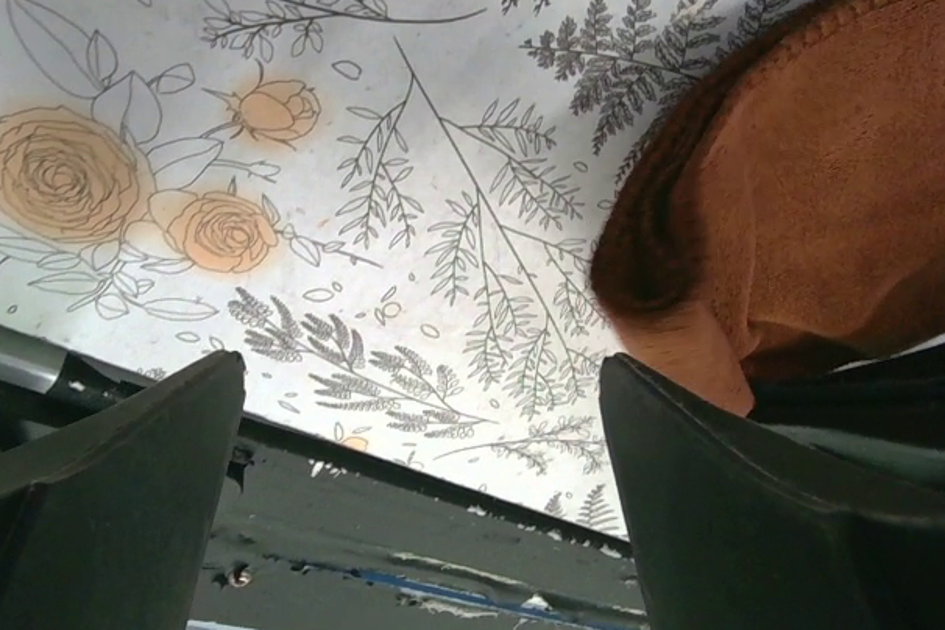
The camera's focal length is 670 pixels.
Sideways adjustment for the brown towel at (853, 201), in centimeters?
12.8cm to the right
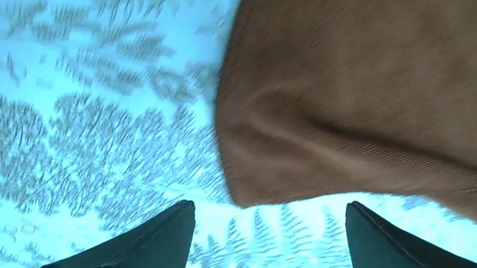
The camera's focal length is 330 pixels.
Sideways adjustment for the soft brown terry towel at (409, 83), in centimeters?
8.2cm to the right
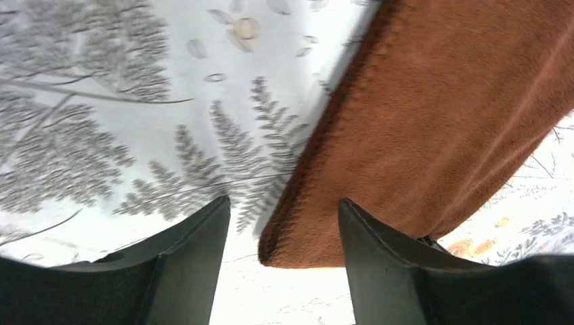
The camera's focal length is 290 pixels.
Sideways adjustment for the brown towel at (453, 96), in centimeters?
8.7cm to the right
